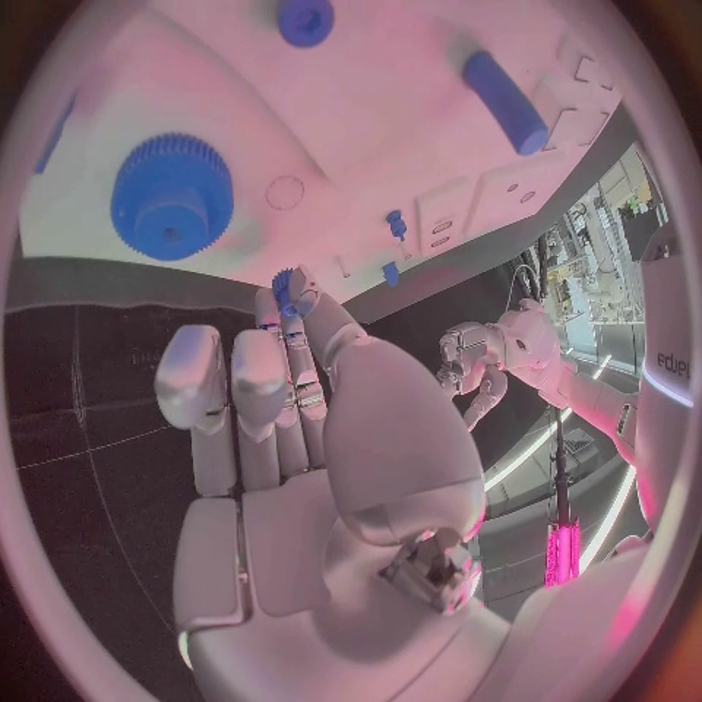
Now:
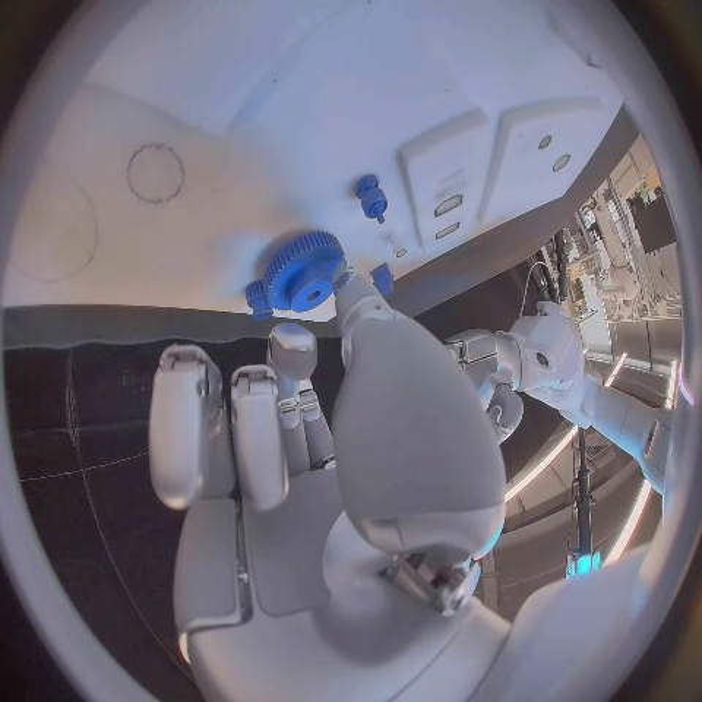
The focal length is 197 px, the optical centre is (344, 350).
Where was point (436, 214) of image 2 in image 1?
[433, 232]
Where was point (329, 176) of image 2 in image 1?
[374, 210]
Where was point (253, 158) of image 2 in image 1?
[339, 198]
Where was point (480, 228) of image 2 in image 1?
[463, 239]
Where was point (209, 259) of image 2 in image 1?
[286, 251]
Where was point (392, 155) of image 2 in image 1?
[411, 201]
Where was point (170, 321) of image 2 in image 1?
[231, 295]
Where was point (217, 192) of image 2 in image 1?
[312, 212]
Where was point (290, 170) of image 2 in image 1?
[355, 206]
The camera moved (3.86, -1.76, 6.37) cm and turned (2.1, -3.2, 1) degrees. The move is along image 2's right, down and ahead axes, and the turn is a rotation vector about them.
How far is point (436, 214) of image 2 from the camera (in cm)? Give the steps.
Match in image 1: (433, 232)
Lens distortion: too large to triangulate
Estimated depth ≈ 12.7 cm
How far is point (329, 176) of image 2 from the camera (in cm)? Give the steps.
Match in image 1: (374, 210)
Lens distortion: too large to triangulate
Estimated depth ≈ 8.4 cm
